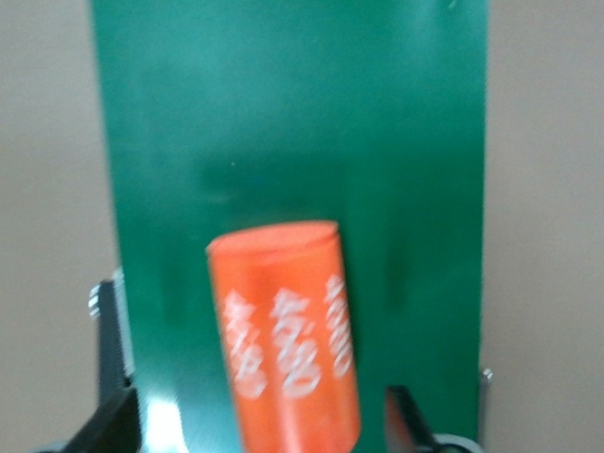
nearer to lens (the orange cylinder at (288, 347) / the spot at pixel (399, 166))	The orange cylinder at (288, 347)
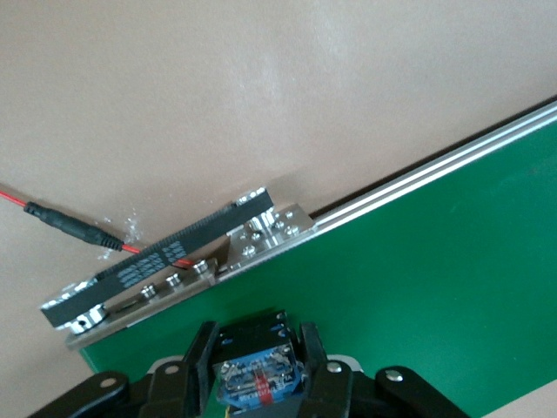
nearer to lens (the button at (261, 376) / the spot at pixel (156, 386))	The spot at pixel (156, 386)
